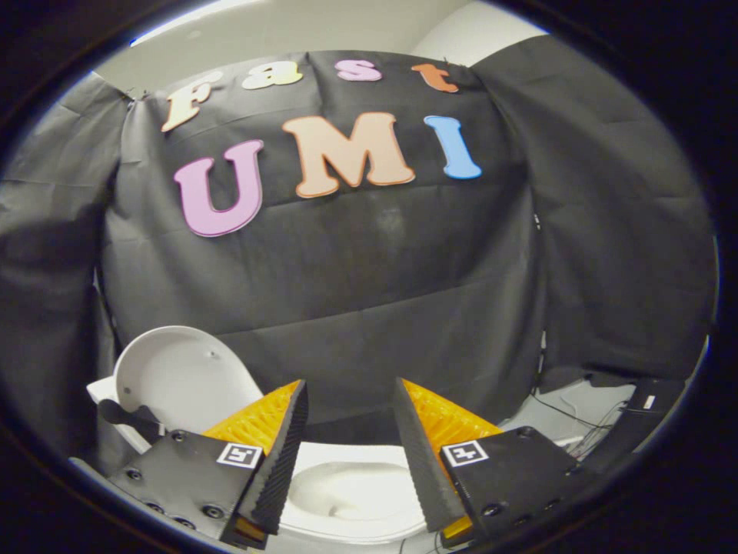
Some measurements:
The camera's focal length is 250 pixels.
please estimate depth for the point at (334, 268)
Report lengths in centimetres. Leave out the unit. 66.9
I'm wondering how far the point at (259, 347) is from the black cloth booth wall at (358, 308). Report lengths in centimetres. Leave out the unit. 31.1
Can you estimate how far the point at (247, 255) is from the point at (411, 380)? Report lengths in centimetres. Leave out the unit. 64.3
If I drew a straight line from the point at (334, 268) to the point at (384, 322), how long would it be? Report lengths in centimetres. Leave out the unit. 22.2
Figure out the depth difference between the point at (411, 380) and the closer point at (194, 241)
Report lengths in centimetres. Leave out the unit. 11.8
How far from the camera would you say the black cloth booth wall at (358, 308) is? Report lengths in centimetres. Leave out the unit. 68.5
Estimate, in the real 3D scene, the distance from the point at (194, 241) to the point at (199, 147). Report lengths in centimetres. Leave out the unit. 36.9
